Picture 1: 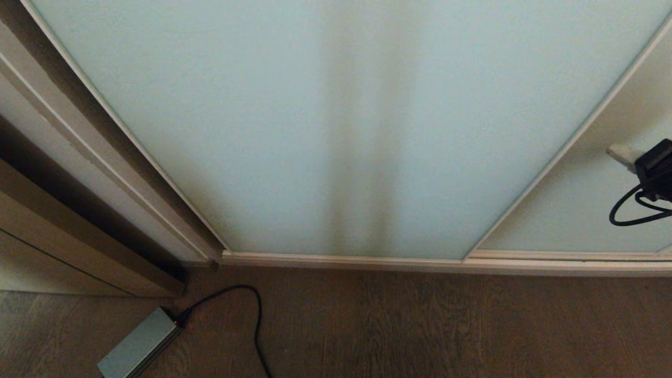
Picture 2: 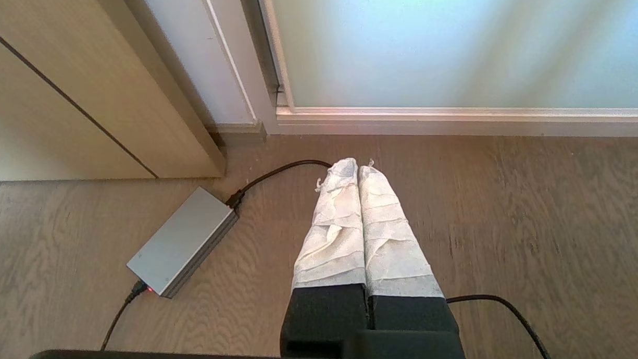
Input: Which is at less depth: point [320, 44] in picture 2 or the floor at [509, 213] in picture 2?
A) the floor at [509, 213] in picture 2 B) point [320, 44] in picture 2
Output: B)
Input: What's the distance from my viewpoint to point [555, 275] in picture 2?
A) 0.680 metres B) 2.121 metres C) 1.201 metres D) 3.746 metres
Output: A)
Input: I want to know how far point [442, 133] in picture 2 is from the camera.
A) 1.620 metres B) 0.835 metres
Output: B)
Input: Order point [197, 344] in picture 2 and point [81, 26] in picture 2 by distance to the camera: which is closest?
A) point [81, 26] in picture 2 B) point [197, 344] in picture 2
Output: A)
